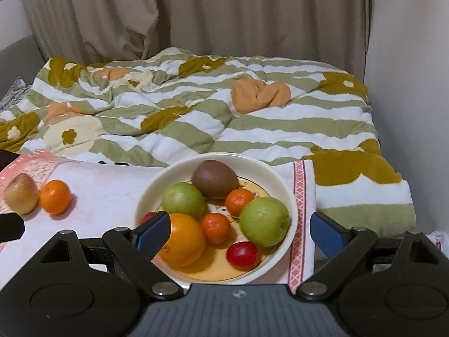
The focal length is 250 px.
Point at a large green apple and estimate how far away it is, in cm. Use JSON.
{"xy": [264, 219], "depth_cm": 25.3}
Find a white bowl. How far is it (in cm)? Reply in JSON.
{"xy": [251, 169], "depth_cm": 35.0}
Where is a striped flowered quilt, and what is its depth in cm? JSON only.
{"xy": [158, 111], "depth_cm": 87.6}
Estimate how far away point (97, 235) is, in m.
0.301
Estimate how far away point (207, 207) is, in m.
0.328
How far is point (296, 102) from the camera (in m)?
0.854
